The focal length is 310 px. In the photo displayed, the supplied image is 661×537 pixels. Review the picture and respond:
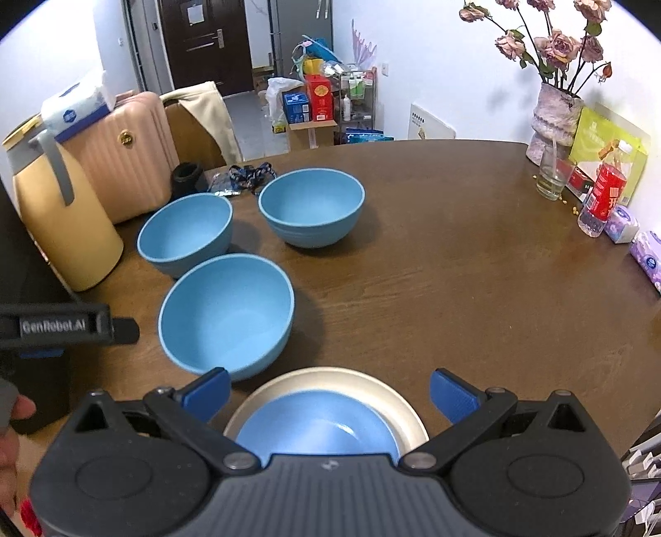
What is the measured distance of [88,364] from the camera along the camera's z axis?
326 millimetres

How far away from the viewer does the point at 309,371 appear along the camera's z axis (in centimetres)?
29.5

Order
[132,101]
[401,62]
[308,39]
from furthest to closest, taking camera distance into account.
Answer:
[308,39], [401,62], [132,101]

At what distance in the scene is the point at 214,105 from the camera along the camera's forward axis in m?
0.613

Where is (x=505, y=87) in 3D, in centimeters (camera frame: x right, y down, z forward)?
(59.1, -72.0, 73.0)

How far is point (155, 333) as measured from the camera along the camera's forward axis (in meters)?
0.357

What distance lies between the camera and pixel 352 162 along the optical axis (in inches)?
23.74

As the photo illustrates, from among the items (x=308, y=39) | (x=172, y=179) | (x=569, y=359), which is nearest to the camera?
(x=569, y=359)

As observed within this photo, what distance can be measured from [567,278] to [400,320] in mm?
311

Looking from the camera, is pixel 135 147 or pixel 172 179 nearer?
pixel 135 147

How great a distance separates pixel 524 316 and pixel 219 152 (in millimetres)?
769

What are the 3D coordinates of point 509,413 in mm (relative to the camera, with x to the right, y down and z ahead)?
(49, 32, 71)

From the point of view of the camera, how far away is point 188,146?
2.175 feet

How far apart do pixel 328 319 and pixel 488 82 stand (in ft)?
3.544

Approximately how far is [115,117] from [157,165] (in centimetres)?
12.9

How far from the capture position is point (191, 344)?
0.318 m

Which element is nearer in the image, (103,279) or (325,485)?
(325,485)

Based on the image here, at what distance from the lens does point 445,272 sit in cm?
40.7

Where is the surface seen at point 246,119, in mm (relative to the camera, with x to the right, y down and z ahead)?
(-945, -2001, 2901)

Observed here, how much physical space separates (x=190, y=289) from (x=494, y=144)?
0.844 m

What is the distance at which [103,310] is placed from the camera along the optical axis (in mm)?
121

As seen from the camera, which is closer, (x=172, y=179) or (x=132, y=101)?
(x=132, y=101)

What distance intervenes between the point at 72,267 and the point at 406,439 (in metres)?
0.543
